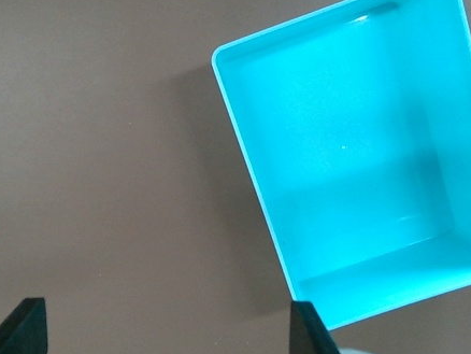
Q: Checking alignment with the turquoise bin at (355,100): does the arm go left or right?
A: right
Q: wrist cam: the turquoise bin above or below the jaws' center line, how far
Report lengths in m. Round it. Leave out the unit. Positive means up.
A: 0.09
Q: Give me the range from the camera to the turquoise bin. Report lengths in m. Round it. Leave out the unit.
A: 0.50
